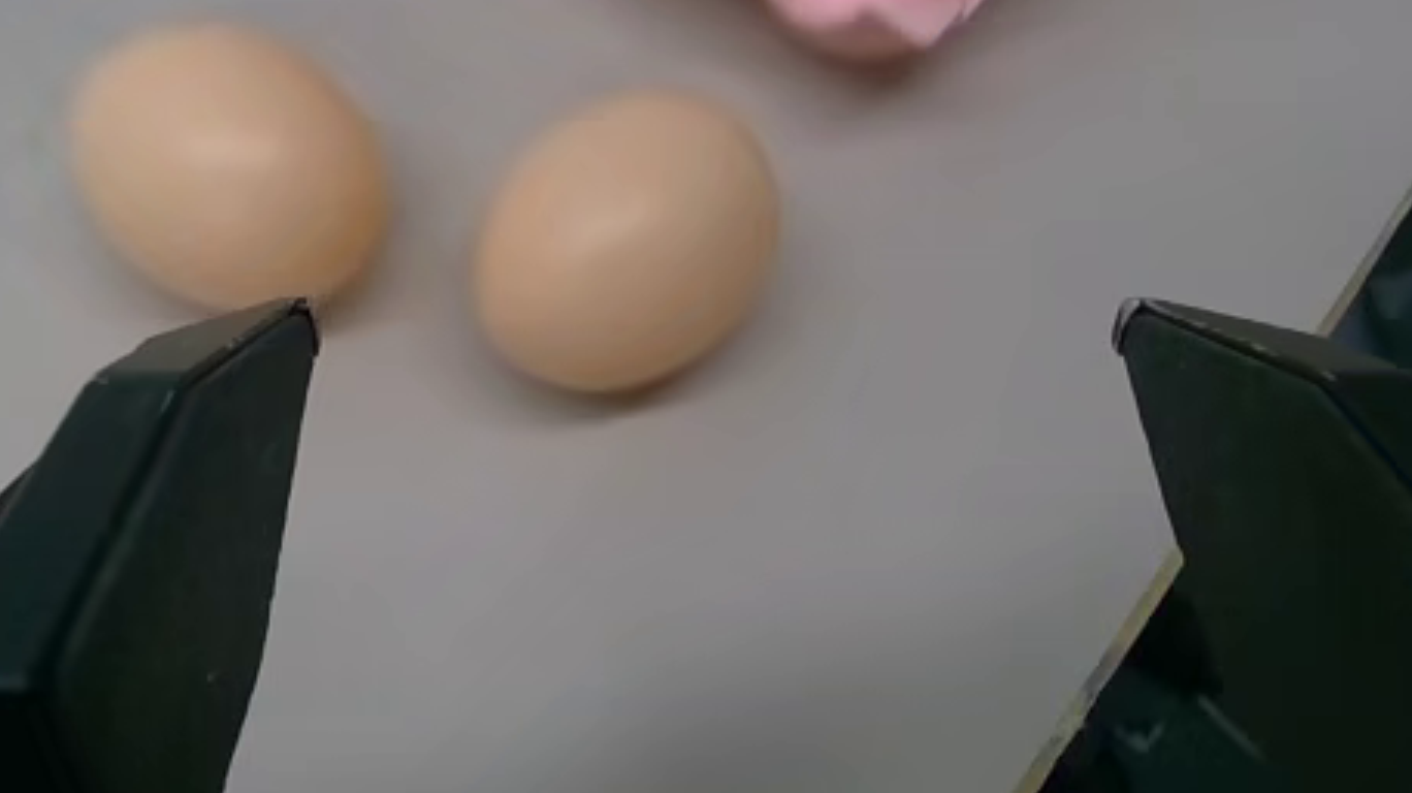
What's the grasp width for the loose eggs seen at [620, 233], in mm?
Looks like 46 millimetres.

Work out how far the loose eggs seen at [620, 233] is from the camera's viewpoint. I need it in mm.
Its depth is about 158 millimetres.

